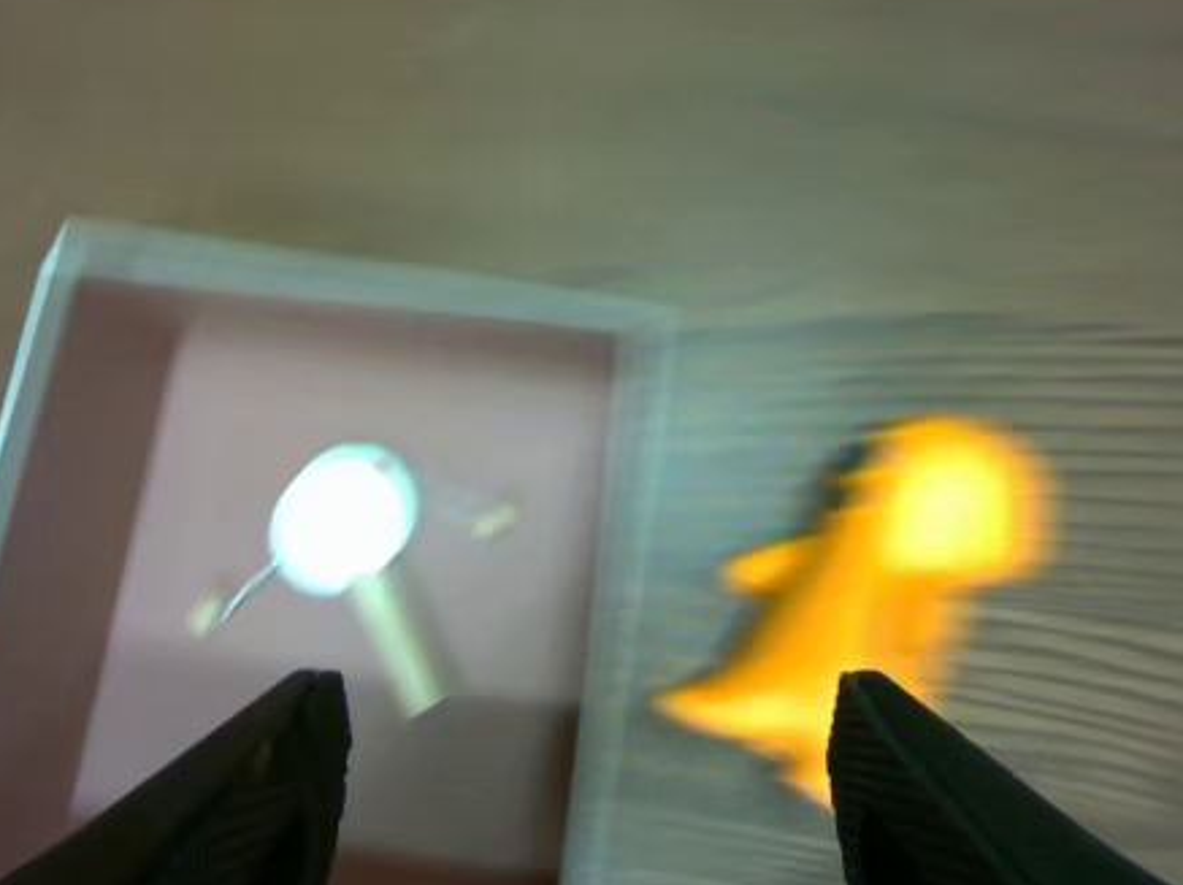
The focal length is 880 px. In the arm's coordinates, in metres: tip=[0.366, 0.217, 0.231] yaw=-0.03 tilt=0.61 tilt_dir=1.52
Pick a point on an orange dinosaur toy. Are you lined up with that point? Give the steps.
Orange dinosaur toy: pixel (932, 534)
Spot straight below the gripper: (565, 610)
Offset right in the image ≈ 0.120 m
Offset up in the image ≈ 0.028 m
Image right, in the arm's axes = (cos(yaw), sin(yaw)) = (cos(-0.03), sin(-0.03)) = (1.000, -0.030)
Image up, in the arm's axes = (-sin(yaw), cos(yaw)) = (0.030, 1.000)
Move = offset right × image right + offset up × image up = 0.120 × (1.000, -0.030) + 0.028 × (0.030, 1.000) = (0.121, 0.024) m
Target = tip + move = (0.366, 0.217) + (0.121, 0.024) = (0.487, 0.241) m
Distance to move = √(0.121² + 0.024²) = 0.123 m
Lined up (within 0.02 m)? 0.123 ≥ 0.02, so no
